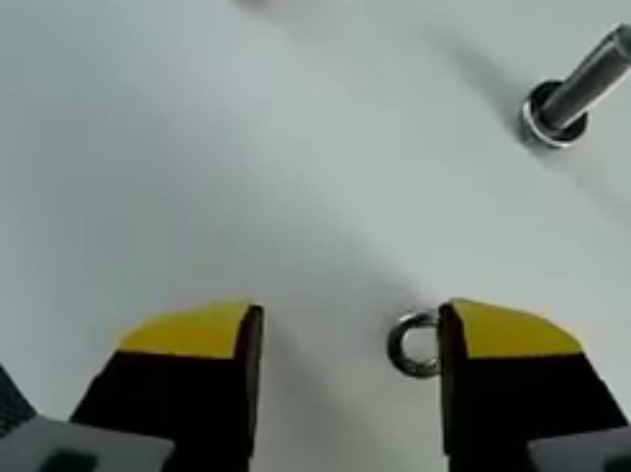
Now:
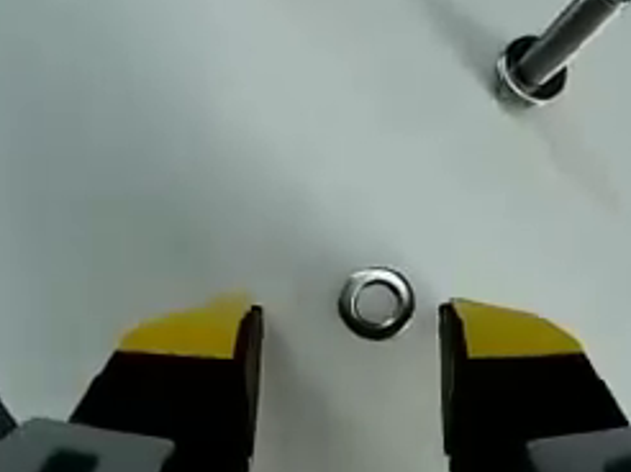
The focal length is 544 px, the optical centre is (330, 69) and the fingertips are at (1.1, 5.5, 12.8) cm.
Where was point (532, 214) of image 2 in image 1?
[560, 249]
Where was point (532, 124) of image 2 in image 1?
[556, 165]
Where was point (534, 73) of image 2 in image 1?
[557, 118]
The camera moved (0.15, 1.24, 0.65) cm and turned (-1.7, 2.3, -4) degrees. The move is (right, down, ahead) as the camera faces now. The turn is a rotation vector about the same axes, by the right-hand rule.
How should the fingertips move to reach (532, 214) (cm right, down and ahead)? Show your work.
Match in image 1: (560, 249)
Lens distortion: too large to triangulate
Depth by eye ≈ 13.9 cm
Right of the camera ≈ 5.6 cm
Down from the camera ≈ 4.0 cm
From the fingertips = (right, down, depth) - fingertips = (5.6, 4.0, 13.9) - (1.1, 5.5, 12.8) = (4.5, -1.5, 1.1) cm
Would the fingertips close on that exact spot? maybe
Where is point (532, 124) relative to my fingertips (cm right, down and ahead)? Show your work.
Match in image 1: (556, 165)
Lens distortion: too large to triangulate
Depth by eye ≈ 14.8 cm
Right of the camera ≈ 5.8 cm
Down from the camera ≈ 1.6 cm
From the fingertips = (right, down, depth) - fingertips = (5.8, 1.6, 14.8) - (1.1, 5.5, 12.8) = (4.7, -3.9, 2.0) cm
Would the fingertips close on that exact spot? no
